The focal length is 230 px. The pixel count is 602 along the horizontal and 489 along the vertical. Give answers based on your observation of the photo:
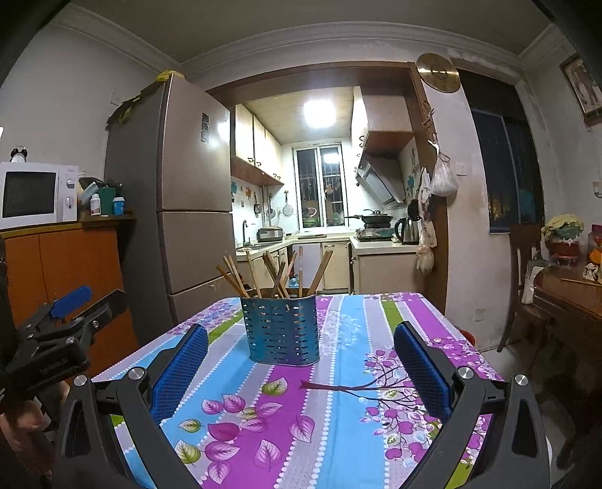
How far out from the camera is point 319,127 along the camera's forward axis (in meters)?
2.818

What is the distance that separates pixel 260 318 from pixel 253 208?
9.675 feet

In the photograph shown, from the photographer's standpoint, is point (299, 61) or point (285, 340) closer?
point (285, 340)

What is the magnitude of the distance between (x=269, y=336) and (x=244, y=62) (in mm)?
1898

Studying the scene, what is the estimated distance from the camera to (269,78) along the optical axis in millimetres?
1277

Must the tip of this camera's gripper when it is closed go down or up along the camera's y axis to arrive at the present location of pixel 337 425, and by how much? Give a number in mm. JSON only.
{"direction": "down", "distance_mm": 189}

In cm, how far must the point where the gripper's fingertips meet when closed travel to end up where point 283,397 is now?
26.6

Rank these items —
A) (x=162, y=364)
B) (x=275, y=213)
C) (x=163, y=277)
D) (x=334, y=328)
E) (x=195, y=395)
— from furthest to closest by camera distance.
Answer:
1. (x=275, y=213)
2. (x=163, y=277)
3. (x=334, y=328)
4. (x=195, y=395)
5. (x=162, y=364)

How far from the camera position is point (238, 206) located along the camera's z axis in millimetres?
2759

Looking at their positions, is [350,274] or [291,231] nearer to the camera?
[350,274]

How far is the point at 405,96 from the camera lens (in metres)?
1.344

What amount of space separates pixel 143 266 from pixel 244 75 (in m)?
1.484

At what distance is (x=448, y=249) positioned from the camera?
1.222 meters

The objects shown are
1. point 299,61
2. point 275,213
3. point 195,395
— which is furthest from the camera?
point 275,213

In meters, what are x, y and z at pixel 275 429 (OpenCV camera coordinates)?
(-0.032, 0.232, 0.247)

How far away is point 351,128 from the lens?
2846 millimetres

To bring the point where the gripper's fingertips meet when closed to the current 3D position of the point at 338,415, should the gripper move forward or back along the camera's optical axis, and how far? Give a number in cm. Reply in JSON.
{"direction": "forward", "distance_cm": 13.8}

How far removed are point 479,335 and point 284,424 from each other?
1703mm

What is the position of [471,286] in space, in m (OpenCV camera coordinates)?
(1.141, 0.199, 1.224)

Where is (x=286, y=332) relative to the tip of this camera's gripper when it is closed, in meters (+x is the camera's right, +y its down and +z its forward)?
(-0.026, 0.100, 0.273)

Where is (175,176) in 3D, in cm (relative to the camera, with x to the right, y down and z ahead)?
(-54.0, -34.6, 85.9)

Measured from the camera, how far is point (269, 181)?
310.9 cm

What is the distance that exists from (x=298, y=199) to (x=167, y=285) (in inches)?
117.40

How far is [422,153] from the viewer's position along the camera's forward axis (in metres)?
1.331

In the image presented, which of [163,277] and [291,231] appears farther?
[291,231]

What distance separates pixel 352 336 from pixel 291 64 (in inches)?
68.03

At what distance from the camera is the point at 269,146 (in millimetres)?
2776
